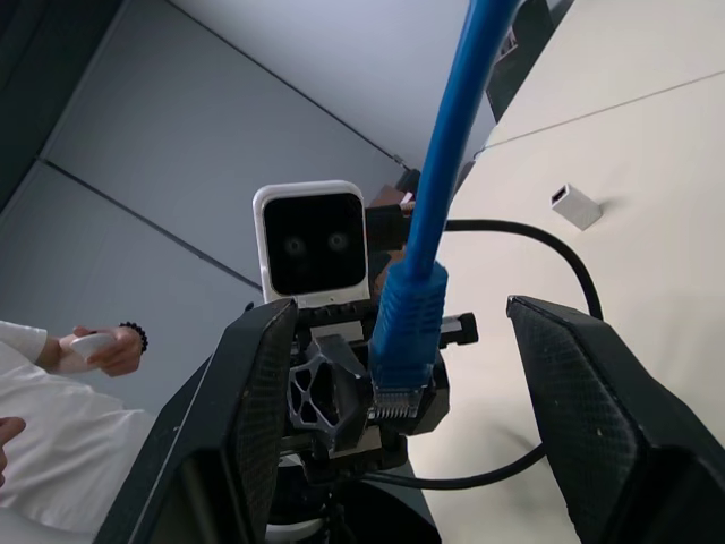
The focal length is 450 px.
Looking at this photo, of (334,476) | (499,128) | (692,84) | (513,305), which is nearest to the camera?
(513,305)

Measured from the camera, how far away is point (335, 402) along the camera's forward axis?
0.12 meters

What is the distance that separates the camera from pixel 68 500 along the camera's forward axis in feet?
2.57

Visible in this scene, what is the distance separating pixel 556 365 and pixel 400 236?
0.429 ft

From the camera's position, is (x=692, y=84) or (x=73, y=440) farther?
(x=73, y=440)

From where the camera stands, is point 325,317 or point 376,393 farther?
point 325,317

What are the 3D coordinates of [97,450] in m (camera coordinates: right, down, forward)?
(-0.496, 0.341, 0.843)

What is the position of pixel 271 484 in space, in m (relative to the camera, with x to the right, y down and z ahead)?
(-0.015, 0.036, 0.076)

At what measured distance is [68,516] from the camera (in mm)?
760

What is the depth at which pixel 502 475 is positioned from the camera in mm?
244

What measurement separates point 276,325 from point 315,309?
99 mm

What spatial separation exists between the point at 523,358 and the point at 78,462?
981mm

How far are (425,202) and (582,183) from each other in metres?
0.38

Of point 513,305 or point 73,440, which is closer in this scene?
point 513,305

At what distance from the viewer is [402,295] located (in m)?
0.08

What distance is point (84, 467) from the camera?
830 millimetres

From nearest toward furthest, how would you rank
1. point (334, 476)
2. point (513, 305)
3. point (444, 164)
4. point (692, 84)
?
point (444, 164), point (513, 305), point (334, 476), point (692, 84)

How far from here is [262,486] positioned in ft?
0.23

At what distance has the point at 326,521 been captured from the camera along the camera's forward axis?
29.9 cm

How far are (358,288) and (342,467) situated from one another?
72mm

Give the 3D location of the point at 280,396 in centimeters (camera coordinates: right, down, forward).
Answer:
(-1.4, 2.3, 8.3)

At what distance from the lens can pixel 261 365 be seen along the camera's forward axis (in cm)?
7.3

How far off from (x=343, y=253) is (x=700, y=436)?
143 mm
